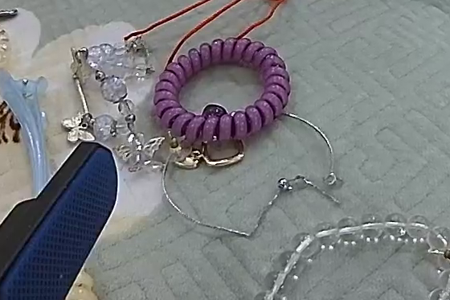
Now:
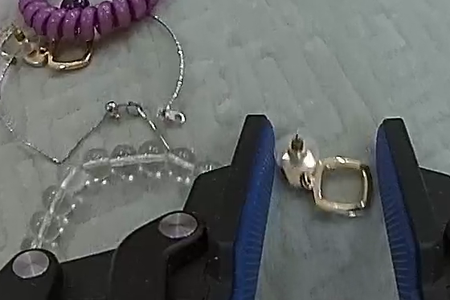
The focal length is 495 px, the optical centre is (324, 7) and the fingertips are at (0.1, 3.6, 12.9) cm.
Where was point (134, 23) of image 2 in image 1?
[273, 121]
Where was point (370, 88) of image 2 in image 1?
out of view
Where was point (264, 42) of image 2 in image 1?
[378, 120]
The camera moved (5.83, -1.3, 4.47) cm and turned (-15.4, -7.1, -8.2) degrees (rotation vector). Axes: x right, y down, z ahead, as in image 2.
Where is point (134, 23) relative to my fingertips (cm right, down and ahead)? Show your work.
Same point in image 1: (273, 121)
Lens distortion: large, but it mostly cancels out here
Corrected for the turn = (273, 121) rotated by (15.4, 7.1, 8.2) degrees = (329, -18)
Shift in x = 329 - 134 = 195 px
Pixels from centre = 329 - 324 = 5 px
Depth = (focal length * move right - pixels from centre * move ahead) / shift = (495 * 5.83 - 5 * 4.47) / 195 = (2885.85 - 22.35) / 195 = 2863.5 / 195 = 14.7 cm
Right of the camera: about -6.0 cm
Down from the camera: about 0.5 cm
Offset = (right, down, depth) - fingertips = (-6.0, 0.5, 14.7) - (0.1, 3.6, 12.9) = (-6.1, -3.1, 1.8) cm
Would closing now pinch that exact spot? no
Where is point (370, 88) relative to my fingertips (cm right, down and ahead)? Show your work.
Same point in image 1: out of view, so can't triangulate
Estimated depth: about 13.8 cm
Right of the camera = (x - centre x) * depth / focal length = (370 - 324) * 13.8 / 495 = 1.3 cm
Down from the camera = (y - centre y) * depth / focal length = (88 - 7) * 13.8 / 495 = 2.3 cm
Offset = (right, down, depth) - fingertips = (1.3, 2.3, 13.8) - (0.1, 3.6, 12.9) = (1.2, -1.3, 0.9) cm
Would closing now pinch that exact spot? maybe
